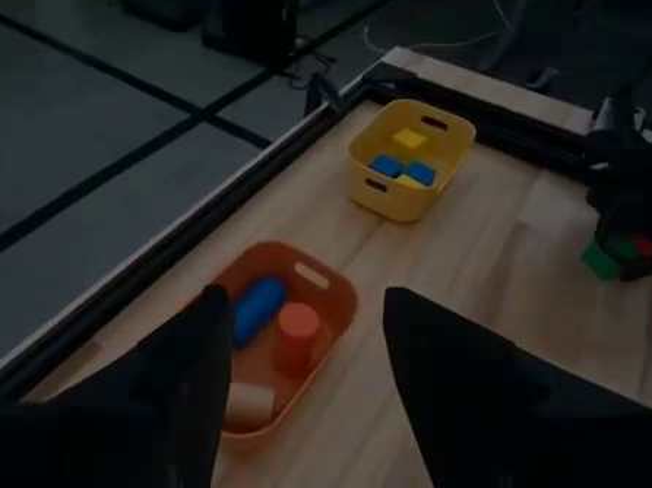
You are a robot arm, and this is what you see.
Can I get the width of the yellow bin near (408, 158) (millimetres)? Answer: Probably around 116mm.
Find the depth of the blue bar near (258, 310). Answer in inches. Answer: Estimated at 15.2in.
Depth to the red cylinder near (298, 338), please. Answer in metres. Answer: 0.336m or so.
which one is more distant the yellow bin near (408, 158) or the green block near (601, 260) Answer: The yellow bin, it's more distant.
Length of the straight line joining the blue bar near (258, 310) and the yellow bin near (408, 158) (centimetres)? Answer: approx 28.6cm
